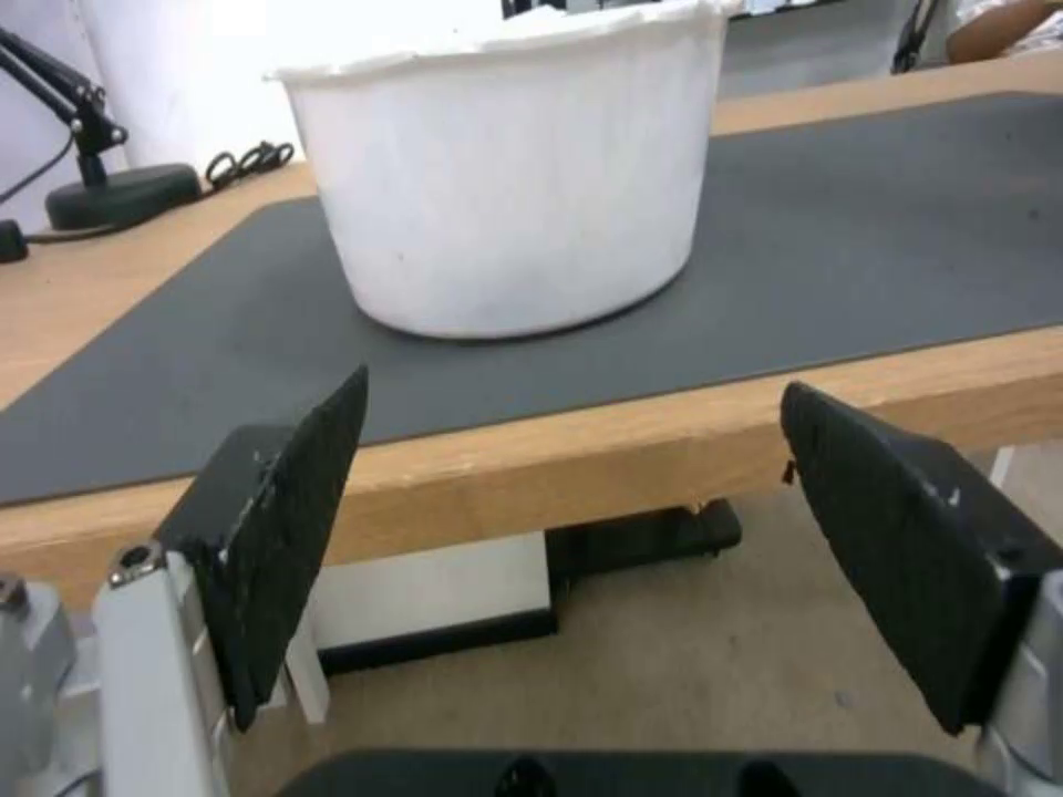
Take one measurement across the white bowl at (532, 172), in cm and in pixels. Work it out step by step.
Actual size ≈ 18.2 cm
Endpoints: (328, 219), (708, 133)
Size in pixels = √((708 - 328)² + (219 - 133)²) = 390 px
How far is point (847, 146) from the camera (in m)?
0.472
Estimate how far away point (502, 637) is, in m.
1.123
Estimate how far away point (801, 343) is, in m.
0.227
